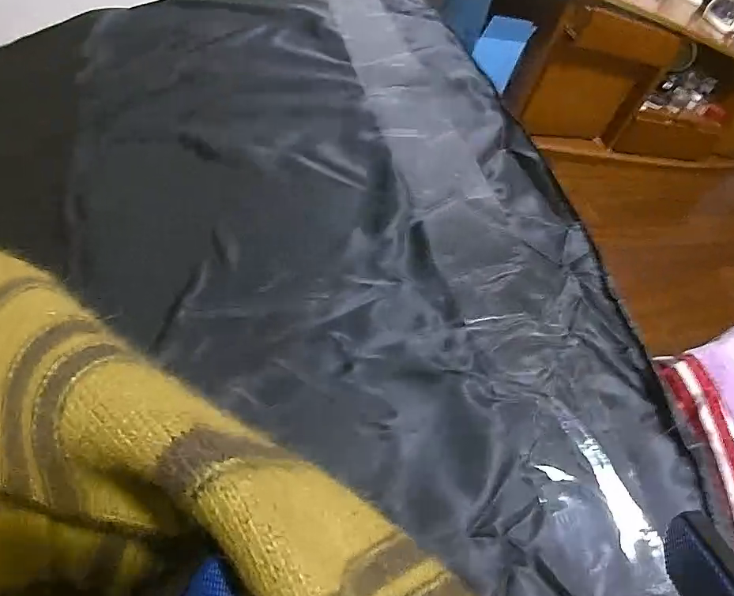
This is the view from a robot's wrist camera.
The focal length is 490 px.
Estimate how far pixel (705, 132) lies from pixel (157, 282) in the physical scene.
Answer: 1935 mm
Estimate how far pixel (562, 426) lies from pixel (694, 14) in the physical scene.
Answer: 1701 mm
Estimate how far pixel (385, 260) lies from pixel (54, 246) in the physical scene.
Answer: 161 mm
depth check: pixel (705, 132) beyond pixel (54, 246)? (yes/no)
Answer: Yes
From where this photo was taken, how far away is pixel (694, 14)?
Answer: 1144 mm
